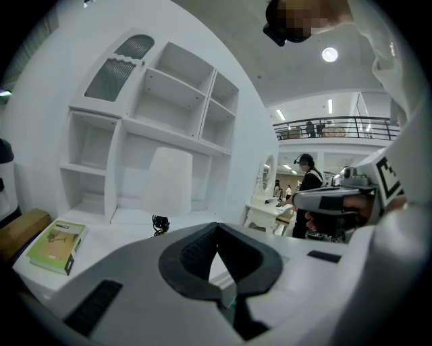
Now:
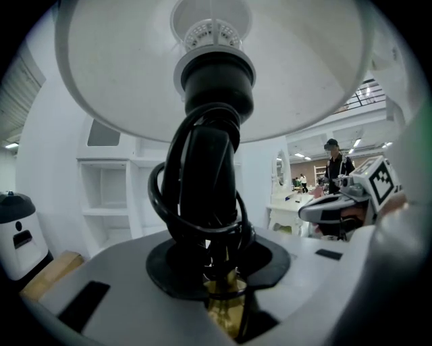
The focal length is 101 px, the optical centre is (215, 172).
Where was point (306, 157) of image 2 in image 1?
[292, 171]
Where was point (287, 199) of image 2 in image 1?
[266, 202]
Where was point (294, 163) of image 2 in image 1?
[280, 174]
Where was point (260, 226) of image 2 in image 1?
[237, 222]
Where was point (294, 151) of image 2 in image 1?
[283, 162]
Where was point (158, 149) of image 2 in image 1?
[152, 119]
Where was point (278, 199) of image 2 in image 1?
[258, 200]
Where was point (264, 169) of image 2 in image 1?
[252, 168]
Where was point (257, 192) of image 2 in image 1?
[240, 189]
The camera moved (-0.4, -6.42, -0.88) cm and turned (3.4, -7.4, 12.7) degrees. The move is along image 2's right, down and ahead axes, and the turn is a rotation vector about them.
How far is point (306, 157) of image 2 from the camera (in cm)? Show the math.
Same point in image 1: (292, 171)
Lens distortion: too large to triangulate
Estimated depth ≈ 402.9 cm
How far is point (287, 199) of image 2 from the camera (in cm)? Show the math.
Same point in image 1: (266, 202)
Lens distortion: too large to triangulate
Estimated depth ≈ 143.7 cm
